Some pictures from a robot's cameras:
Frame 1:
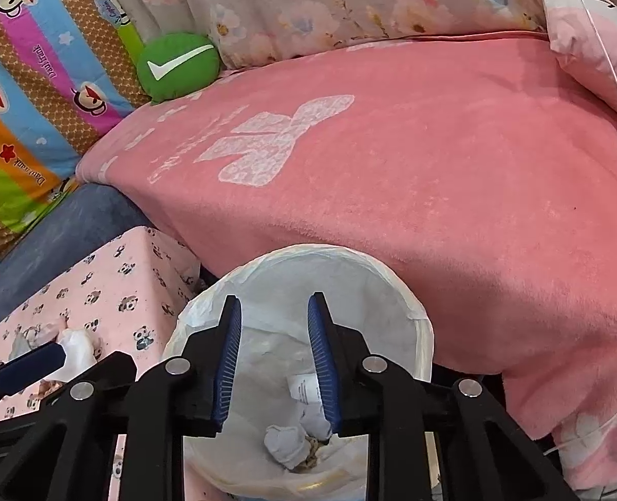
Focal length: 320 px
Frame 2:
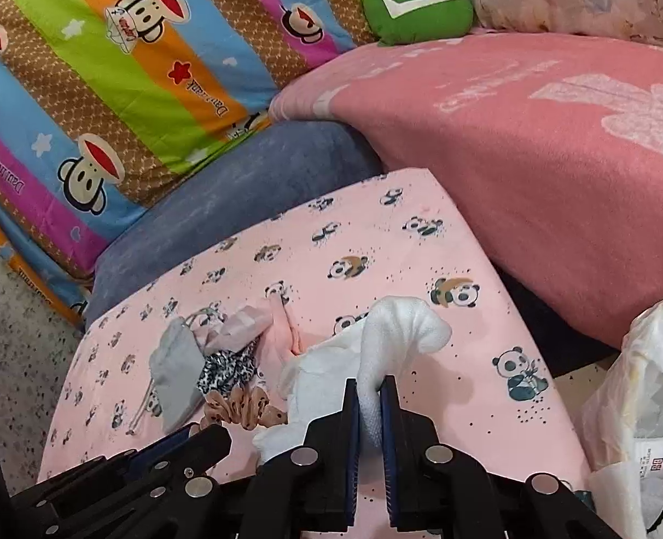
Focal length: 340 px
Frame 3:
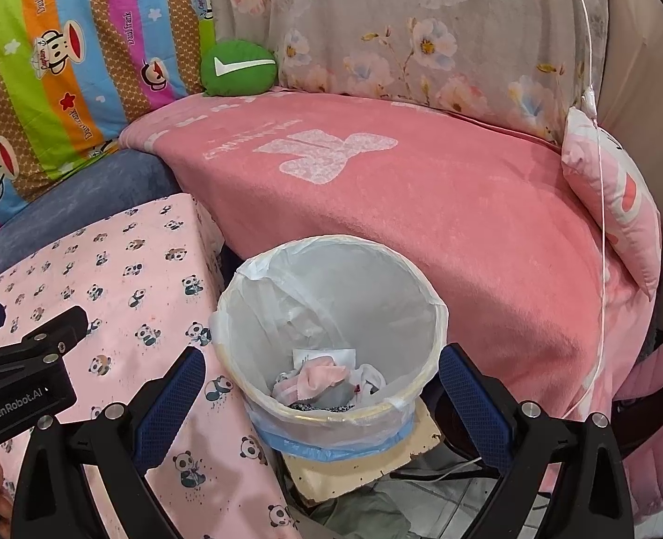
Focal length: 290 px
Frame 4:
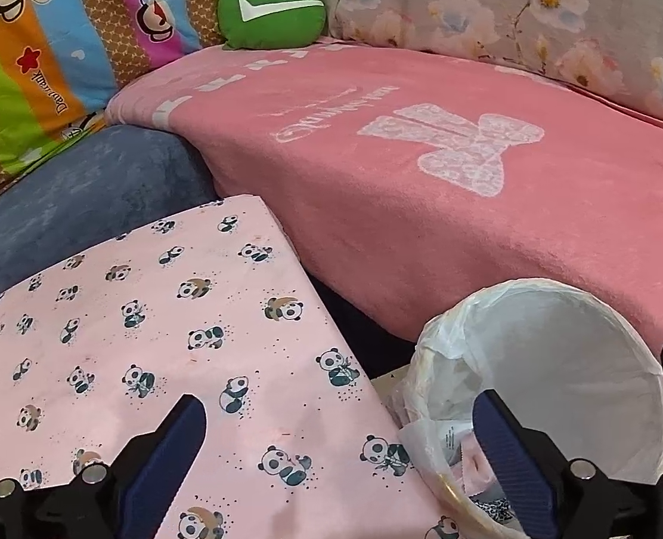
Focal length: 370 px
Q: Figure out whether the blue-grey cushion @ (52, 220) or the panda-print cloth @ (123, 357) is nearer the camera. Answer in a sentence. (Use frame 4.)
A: The panda-print cloth is closest.
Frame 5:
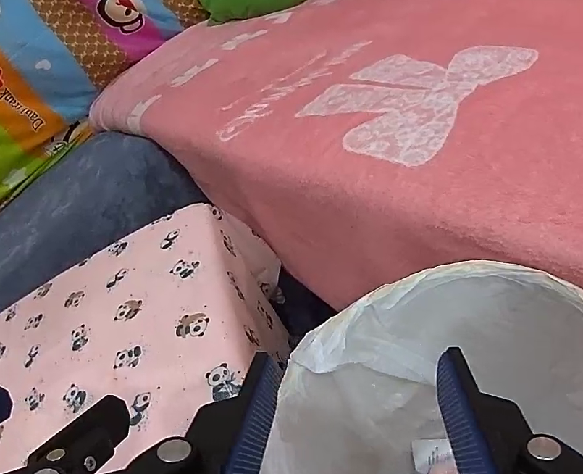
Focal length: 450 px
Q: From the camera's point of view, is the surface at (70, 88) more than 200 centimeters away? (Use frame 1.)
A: No.
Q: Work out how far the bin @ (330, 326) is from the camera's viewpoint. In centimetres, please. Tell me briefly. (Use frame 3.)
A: Around 48.6 centimeters.
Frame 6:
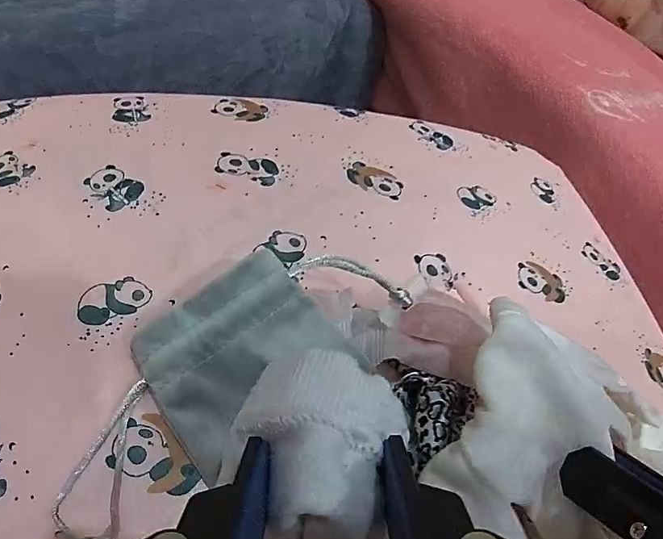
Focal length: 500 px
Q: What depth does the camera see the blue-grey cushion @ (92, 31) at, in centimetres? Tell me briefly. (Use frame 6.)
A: Estimated at 38.3 centimeters.
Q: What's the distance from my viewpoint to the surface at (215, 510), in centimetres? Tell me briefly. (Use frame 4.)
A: About 20.3 centimeters.
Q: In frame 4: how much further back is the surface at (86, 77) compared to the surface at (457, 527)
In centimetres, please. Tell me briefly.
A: Just about 52.4 centimeters.
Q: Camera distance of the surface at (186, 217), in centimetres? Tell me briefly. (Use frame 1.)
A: Roughly 51.4 centimeters from the viewpoint.
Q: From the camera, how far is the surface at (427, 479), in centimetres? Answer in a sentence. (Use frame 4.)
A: The surface at (427, 479) sits about 20.8 centimeters away.
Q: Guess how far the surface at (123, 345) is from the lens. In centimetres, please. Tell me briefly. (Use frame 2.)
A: 39.9 centimeters from the camera.
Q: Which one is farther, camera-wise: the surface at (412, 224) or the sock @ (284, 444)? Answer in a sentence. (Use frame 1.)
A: That would be the sock @ (284, 444).
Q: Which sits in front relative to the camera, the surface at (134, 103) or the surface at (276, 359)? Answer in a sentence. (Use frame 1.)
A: The surface at (276, 359) sits closer.
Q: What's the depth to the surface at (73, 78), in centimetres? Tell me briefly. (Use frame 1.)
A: Maybe 79.9 centimeters.
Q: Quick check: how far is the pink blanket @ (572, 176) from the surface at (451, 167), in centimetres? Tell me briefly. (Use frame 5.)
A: Estimated: 10.3 centimeters.
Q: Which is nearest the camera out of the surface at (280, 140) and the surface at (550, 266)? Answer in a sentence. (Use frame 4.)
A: Pretty sure it's the surface at (550, 266).
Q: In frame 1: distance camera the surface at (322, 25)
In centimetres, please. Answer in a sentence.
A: I'd say 77.7 centimeters.
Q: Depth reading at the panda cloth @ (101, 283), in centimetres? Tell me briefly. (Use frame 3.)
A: Roughly 33.9 centimeters.
